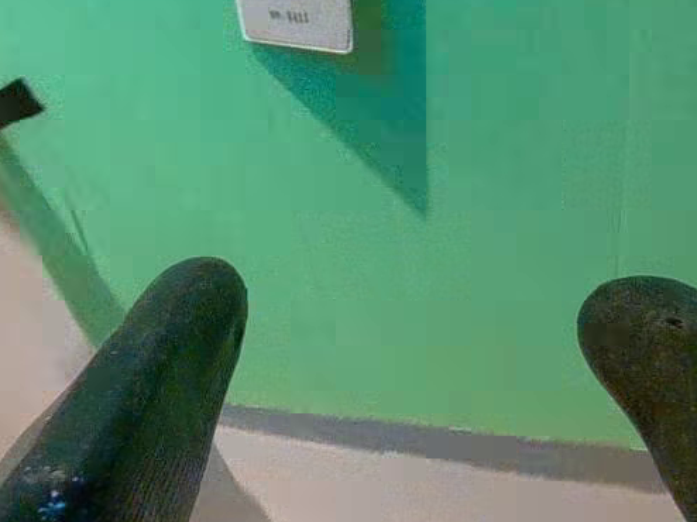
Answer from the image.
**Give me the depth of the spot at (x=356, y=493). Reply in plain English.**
Approximately 31.9 cm.

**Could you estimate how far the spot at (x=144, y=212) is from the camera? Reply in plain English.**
Approximately 23.6 cm.

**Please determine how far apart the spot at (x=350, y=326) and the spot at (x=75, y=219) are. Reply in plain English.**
~12.8 cm

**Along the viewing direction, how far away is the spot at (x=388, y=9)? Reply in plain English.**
About 15.7 cm.

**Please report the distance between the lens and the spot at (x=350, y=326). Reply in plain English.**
23.3 cm or so.

